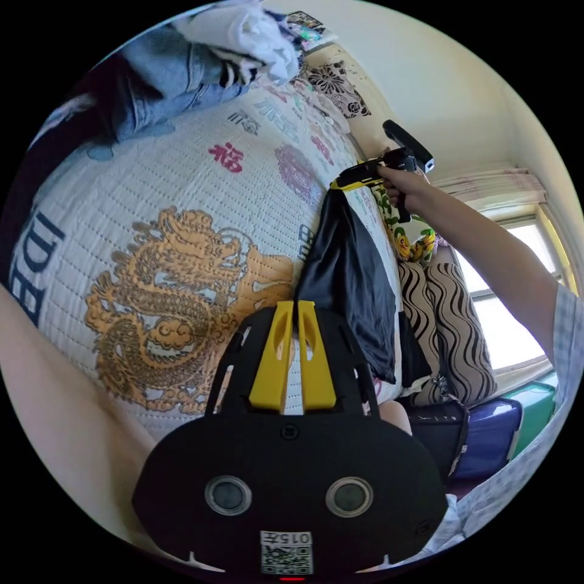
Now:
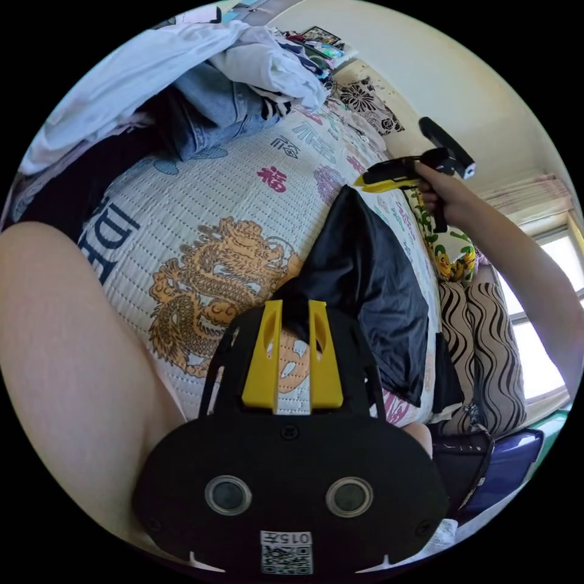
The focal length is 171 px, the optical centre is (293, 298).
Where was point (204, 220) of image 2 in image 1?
[140, 214]
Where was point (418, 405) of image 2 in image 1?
[393, 383]
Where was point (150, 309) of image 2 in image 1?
[90, 342]
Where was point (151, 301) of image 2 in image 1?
[89, 332]
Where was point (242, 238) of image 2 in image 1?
[188, 233]
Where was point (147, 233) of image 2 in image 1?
[73, 243]
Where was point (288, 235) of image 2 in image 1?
[244, 225]
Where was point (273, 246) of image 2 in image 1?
[227, 240]
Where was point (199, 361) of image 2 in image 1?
[158, 395]
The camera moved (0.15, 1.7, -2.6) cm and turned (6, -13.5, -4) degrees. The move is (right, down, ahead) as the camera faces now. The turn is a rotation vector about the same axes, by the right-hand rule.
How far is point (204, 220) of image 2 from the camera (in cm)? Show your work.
Same point in image 1: (140, 214)
Lens distortion: too large to triangulate
Depth by eye: about 13.5 cm
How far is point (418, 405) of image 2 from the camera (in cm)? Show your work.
Same point in image 1: (393, 383)
Lens distortion: too large to triangulate
Depth by eye: about 33.0 cm
